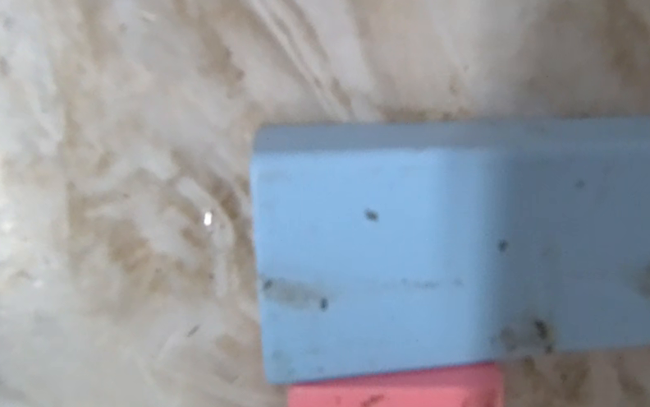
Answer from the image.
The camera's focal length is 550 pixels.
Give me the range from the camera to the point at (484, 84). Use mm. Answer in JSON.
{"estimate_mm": 76}
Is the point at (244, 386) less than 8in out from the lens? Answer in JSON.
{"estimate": true}
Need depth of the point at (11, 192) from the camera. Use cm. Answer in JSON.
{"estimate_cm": 8}
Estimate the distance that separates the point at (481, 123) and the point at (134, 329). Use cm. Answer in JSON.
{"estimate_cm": 6}
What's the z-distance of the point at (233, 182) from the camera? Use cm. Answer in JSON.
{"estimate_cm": 8}
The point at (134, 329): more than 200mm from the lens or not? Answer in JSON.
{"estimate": false}
